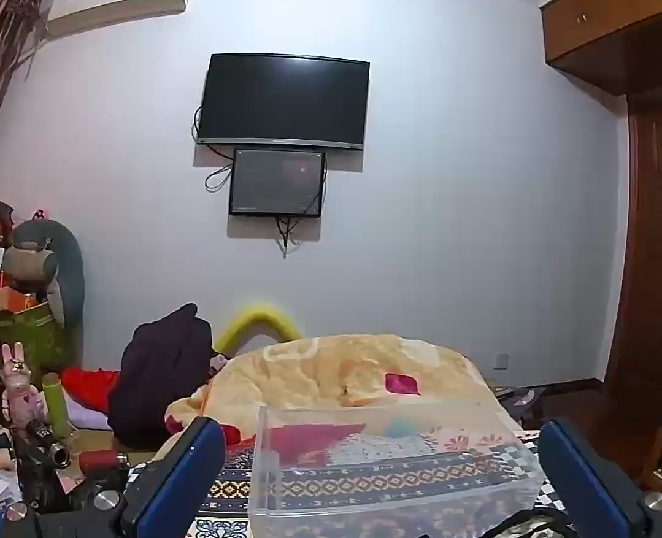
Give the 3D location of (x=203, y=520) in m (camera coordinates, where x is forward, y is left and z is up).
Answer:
(0.290, 0.132, -0.234)

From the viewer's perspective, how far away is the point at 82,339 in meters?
1.568

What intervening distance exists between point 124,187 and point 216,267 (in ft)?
1.971

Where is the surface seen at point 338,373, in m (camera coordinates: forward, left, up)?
(0.899, -0.017, -0.254)

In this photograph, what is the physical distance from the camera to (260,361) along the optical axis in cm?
93.9

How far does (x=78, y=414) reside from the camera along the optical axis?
855 millimetres

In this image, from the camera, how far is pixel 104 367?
1.600 metres

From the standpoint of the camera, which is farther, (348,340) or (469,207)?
(469,207)

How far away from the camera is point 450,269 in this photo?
179.2 cm

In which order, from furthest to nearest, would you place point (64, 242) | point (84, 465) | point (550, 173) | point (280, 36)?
point (550, 173)
point (280, 36)
point (64, 242)
point (84, 465)

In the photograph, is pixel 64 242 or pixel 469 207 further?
pixel 469 207

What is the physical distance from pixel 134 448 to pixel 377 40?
191.4cm

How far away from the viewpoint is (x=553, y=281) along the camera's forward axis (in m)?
1.890

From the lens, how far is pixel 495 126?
174.5cm

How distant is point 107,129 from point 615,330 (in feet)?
10.234

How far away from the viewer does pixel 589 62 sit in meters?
1.553

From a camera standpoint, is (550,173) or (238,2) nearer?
(238,2)

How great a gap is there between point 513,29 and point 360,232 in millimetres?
1550

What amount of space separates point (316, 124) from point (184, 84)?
0.671 meters

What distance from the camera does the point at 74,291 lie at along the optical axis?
1.426 m

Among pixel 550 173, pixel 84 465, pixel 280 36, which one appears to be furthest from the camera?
pixel 550 173

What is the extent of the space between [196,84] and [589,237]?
2314mm

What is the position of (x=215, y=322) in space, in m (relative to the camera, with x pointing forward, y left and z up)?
(1.666, 0.536, -0.232)
